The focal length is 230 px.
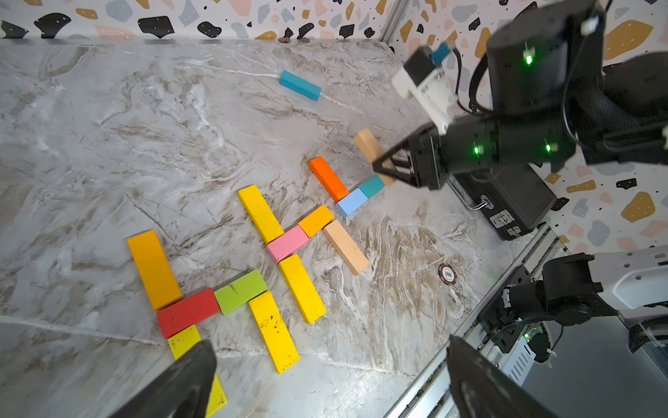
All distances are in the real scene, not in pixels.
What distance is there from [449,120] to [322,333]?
30.7 cm

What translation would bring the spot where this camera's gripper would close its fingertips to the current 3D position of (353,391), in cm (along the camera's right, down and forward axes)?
(3.0, 16.4, 21.5)

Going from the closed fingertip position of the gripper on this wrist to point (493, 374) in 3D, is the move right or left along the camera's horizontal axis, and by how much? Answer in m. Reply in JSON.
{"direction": "right", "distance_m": 0.050}

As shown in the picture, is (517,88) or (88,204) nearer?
(517,88)

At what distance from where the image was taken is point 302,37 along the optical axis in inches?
24.84

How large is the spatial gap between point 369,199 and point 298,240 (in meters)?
0.18

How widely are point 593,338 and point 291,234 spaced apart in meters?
0.69

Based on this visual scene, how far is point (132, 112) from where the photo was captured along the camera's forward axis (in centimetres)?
37.2

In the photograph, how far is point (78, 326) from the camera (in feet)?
0.81

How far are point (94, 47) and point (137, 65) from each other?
0.213ft

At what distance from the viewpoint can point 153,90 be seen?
0.40 meters

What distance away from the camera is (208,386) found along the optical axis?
90mm

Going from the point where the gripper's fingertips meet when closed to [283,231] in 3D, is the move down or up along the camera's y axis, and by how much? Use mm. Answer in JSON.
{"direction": "up", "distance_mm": 30}

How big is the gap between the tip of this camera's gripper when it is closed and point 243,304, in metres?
0.24

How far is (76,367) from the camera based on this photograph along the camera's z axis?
0.771 ft

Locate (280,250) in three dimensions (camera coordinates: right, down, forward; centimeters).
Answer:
(-7.2, 4.5, 34.3)

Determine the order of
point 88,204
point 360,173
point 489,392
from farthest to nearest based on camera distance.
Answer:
point 360,173, point 88,204, point 489,392

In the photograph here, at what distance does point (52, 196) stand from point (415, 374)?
1.751ft

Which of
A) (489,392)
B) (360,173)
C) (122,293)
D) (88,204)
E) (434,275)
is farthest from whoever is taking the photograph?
(360,173)

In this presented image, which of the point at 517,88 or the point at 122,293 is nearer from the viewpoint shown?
the point at 517,88

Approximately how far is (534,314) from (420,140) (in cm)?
36.6

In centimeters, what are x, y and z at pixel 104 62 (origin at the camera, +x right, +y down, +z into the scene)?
(-38.0, -24.6, 39.5)

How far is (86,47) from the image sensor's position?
1.295ft

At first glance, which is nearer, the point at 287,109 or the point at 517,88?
the point at 517,88

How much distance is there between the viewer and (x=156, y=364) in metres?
0.26

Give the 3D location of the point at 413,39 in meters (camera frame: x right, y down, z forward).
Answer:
(0.264, -0.527, 0.739)

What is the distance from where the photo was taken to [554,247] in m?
0.61
